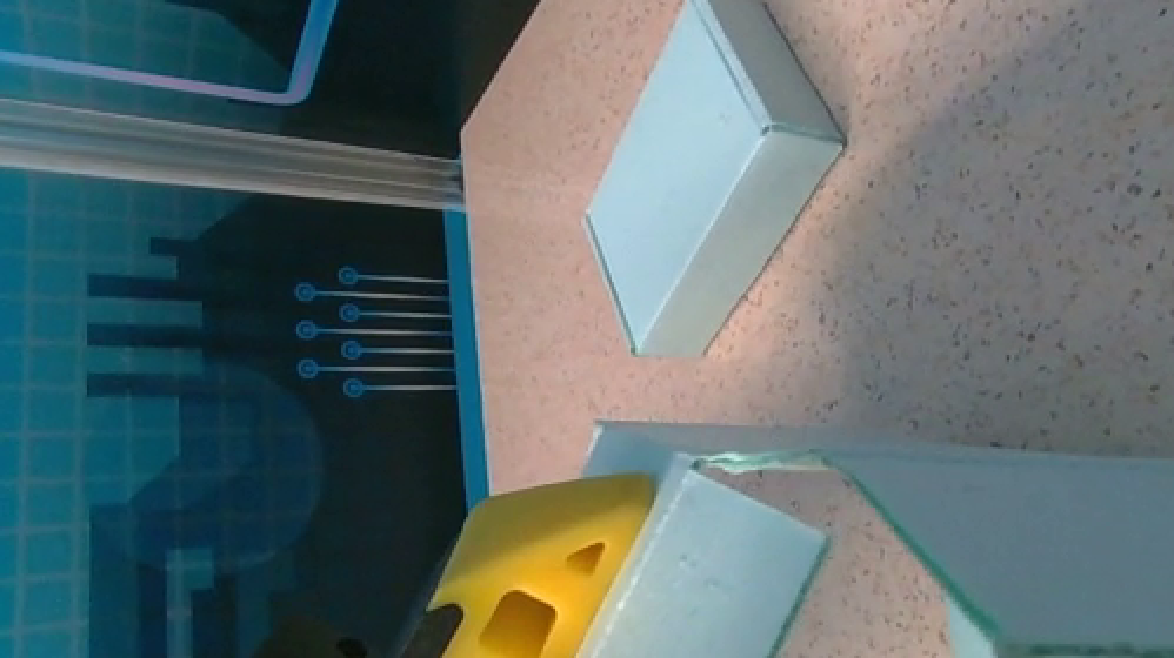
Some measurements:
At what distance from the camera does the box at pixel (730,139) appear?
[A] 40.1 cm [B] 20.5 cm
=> A
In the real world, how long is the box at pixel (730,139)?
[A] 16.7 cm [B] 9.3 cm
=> A
